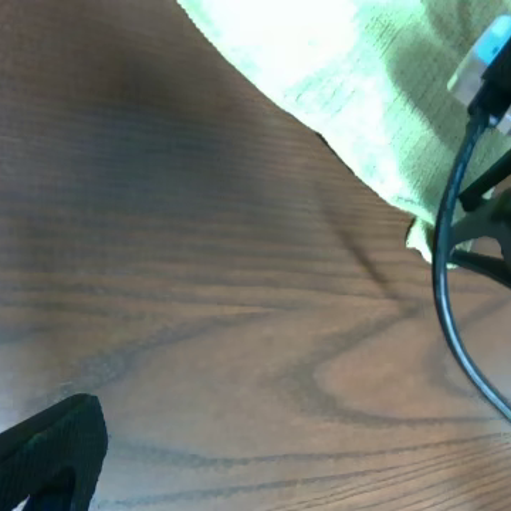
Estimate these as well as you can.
For a straight-on approach to the cloth at 351,61, what lateral and vertical repositioning does the gripper need first (cm)? Digits only. Count right and up as positive.
[2.4, 5.5]

